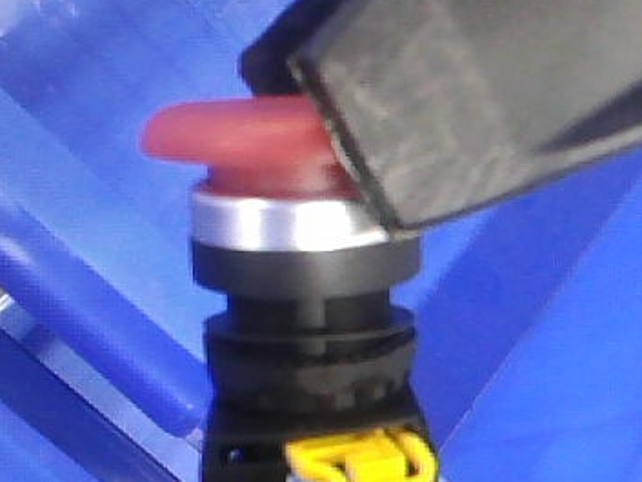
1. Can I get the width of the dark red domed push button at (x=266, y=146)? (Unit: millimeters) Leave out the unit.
11
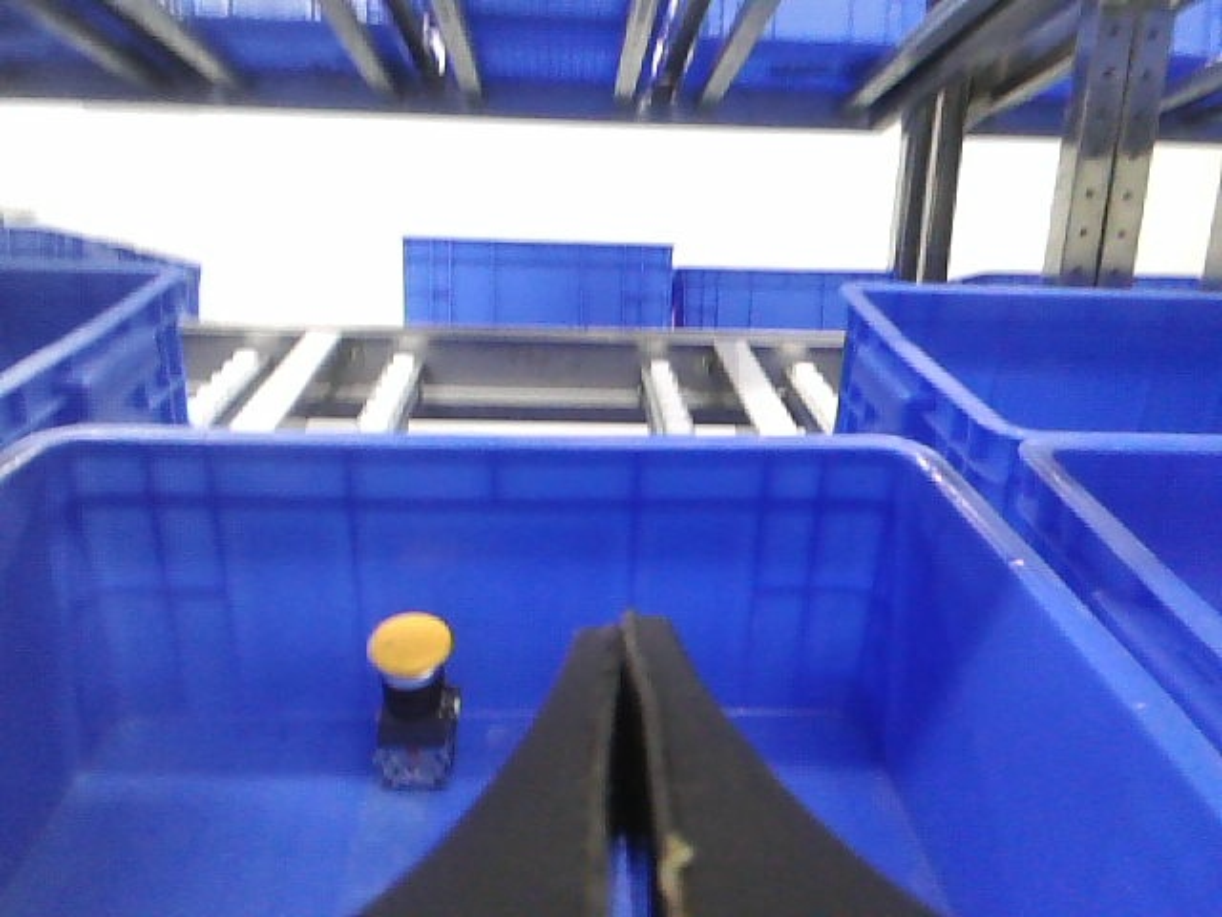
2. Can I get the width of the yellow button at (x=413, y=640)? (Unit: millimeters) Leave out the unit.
36
